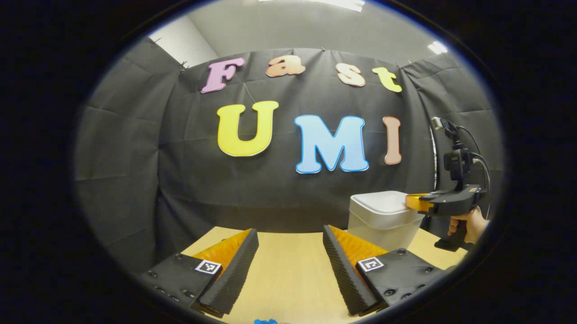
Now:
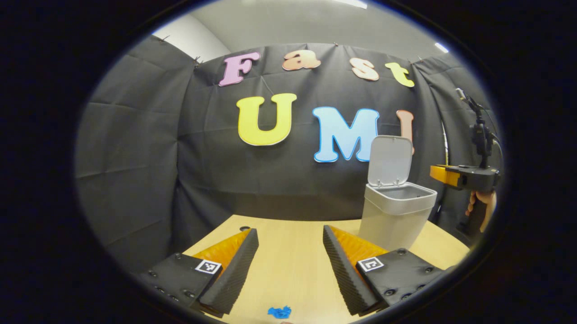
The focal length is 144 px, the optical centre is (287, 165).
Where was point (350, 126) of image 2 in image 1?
[333, 134]
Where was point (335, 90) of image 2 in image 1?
[319, 97]
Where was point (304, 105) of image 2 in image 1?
[286, 113]
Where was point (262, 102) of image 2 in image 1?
[243, 111]
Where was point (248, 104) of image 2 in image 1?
[228, 112]
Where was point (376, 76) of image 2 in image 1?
[362, 82]
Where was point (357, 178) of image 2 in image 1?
[341, 189]
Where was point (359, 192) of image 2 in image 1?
[344, 205]
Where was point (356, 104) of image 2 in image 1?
[340, 111]
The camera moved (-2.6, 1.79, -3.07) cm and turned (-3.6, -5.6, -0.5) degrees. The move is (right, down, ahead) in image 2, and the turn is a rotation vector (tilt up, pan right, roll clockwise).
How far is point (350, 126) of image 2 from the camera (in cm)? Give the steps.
In image 1: (333, 134)
Lens distortion: too large to triangulate
Depth by eye ≈ 63.8 cm
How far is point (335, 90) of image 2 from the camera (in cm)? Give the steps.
In image 1: (319, 97)
Lens distortion: too large to triangulate
Depth by eye ≈ 62.4 cm
